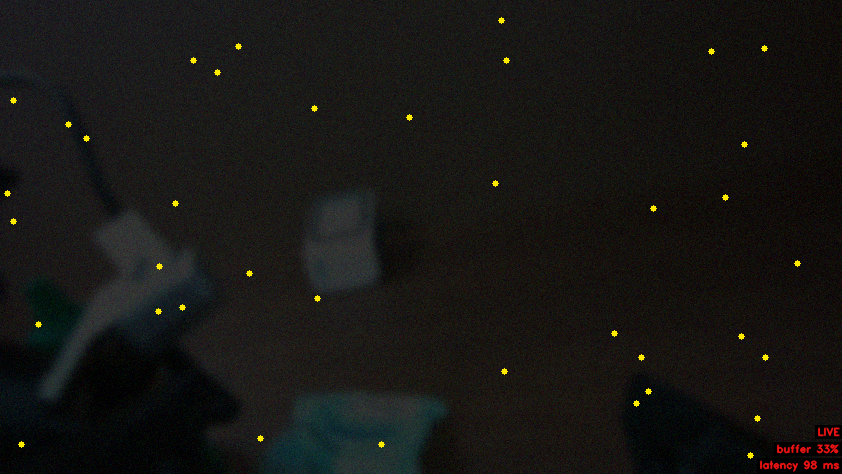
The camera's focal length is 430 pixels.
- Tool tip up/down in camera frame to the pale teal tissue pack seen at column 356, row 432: down
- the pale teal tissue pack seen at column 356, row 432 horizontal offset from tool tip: left: 4.3 centimeters
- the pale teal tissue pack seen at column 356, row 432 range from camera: 29.2 centimeters
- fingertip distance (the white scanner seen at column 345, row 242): 42.3 centimeters
